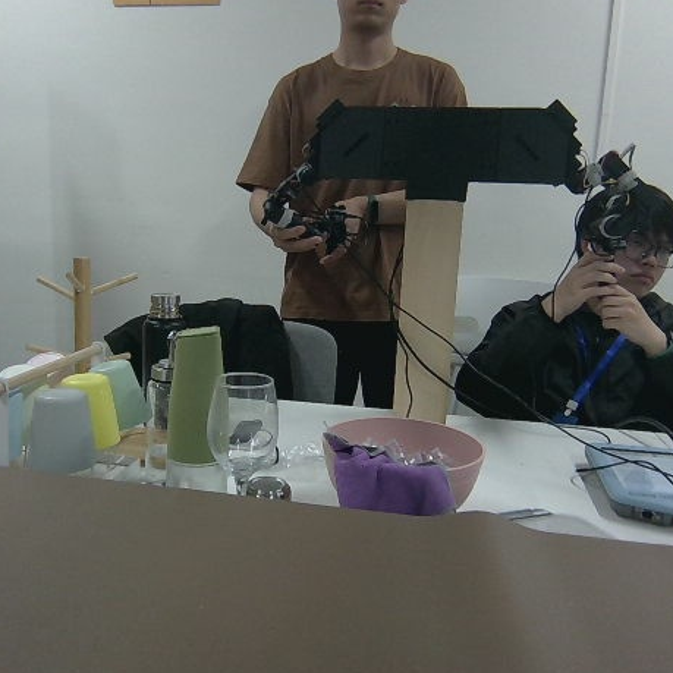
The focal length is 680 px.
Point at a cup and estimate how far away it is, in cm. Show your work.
Location: (93, 383)
Opposite edges: (80, 374), (118, 442)
Span in the image = √((118 - 80)² + (442 - 374)²) = 78 px
Real span ≈ 9.6 cm
Depth = focal length · real span / span in the image = 680 · 9.6 / 78 = 83.7 cm
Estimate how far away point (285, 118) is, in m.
1.600
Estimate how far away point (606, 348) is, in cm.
134.5
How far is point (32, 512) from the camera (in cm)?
59.2
